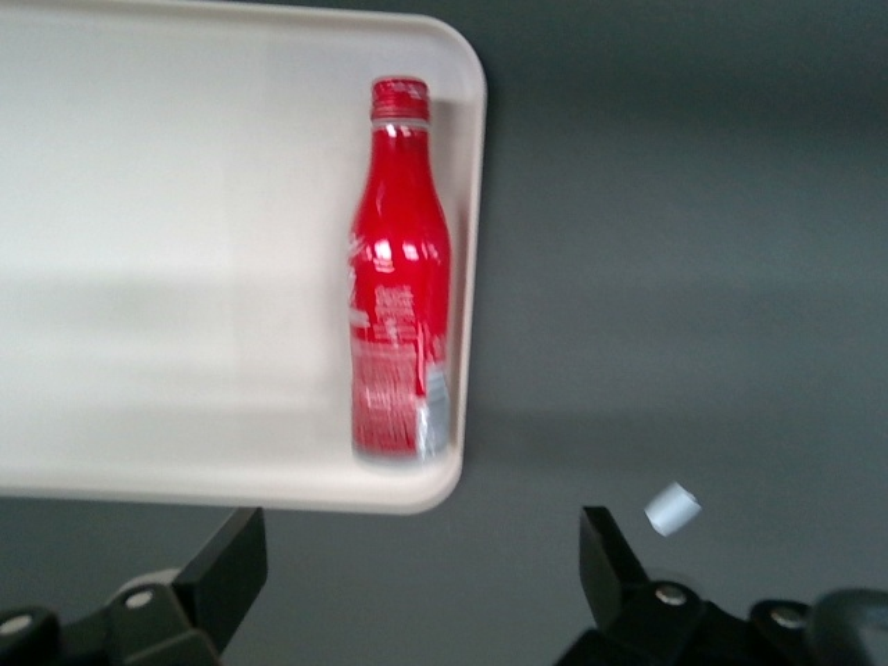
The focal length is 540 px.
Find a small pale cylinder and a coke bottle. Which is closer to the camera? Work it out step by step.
Small pale cylinder: pixel (673, 509), depth ≈ 33.9 cm
Coke bottle: pixel (398, 278), depth ≈ 25.7 cm
Compare the depths: 25.7 < 33.9
Answer: coke bottle
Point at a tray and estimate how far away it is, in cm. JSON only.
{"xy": [167, 278], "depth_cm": 29.9}
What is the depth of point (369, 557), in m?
0.342
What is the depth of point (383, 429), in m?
0.273
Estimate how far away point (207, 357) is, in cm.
30.9
